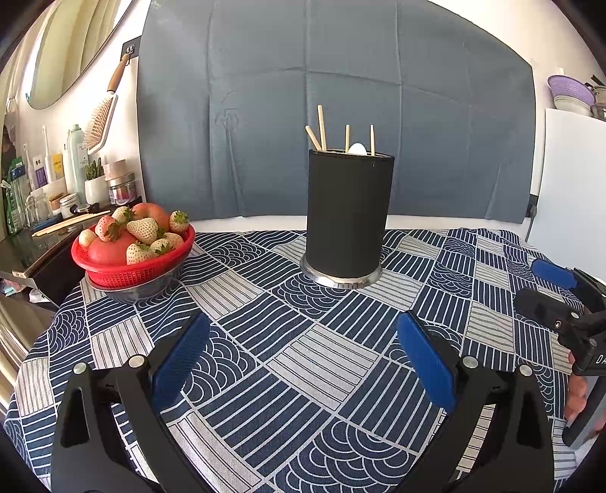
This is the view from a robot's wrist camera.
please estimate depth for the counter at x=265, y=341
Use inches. 8.1 inches
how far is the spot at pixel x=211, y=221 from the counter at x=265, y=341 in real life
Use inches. 14.3 inches
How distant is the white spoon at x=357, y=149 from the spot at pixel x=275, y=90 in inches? 10.4 inches
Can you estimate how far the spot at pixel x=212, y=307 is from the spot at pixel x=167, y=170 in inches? 14.1 inches
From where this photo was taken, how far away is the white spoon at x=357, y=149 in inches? 9.5 inches
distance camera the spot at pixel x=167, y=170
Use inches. 17.1 inches
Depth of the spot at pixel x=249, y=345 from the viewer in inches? 7.9 inches
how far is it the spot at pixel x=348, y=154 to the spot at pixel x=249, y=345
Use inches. 8.4 inches
